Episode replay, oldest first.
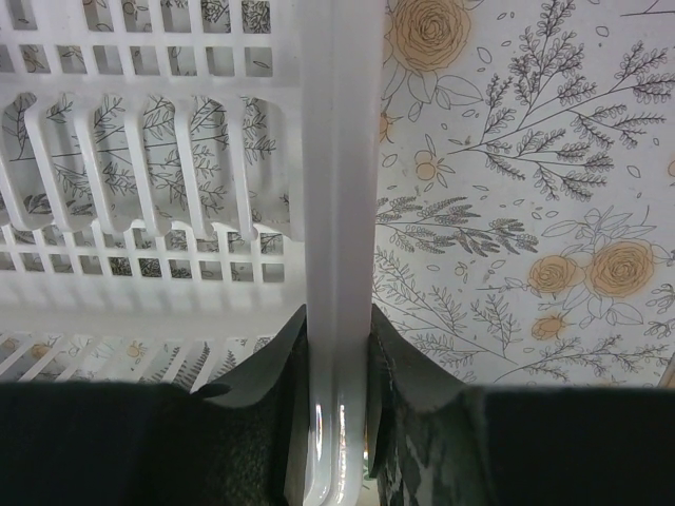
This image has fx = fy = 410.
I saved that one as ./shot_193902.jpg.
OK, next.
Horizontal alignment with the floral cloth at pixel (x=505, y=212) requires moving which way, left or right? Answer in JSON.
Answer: {"value": "right"}
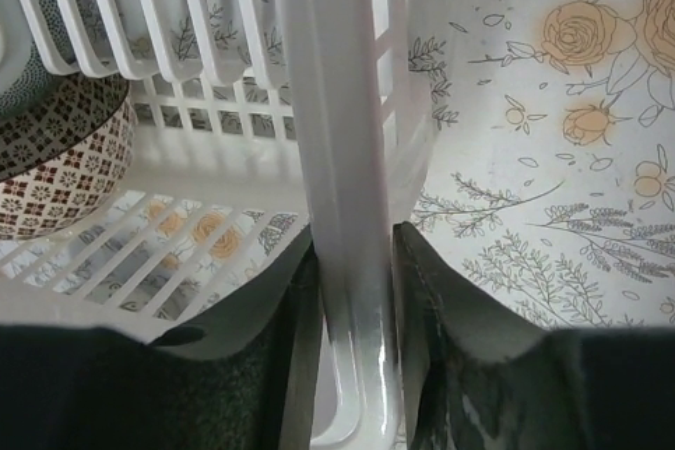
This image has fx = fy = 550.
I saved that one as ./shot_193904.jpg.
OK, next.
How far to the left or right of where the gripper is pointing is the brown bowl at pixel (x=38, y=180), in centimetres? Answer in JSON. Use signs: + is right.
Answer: {"right_cm": -14.0}
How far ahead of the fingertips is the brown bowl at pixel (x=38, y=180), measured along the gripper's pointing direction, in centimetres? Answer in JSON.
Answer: {"value_cm": 5.9}
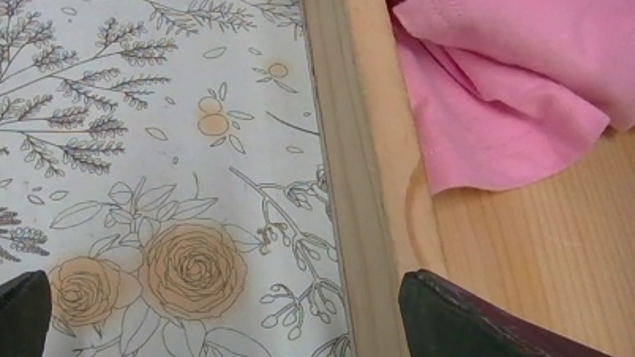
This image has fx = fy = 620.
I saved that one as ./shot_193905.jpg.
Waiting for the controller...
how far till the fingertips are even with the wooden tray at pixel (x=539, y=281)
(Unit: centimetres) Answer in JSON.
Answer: {"value_cm": 5.1}
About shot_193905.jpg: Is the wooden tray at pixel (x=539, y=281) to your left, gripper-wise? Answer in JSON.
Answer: {"value": false}
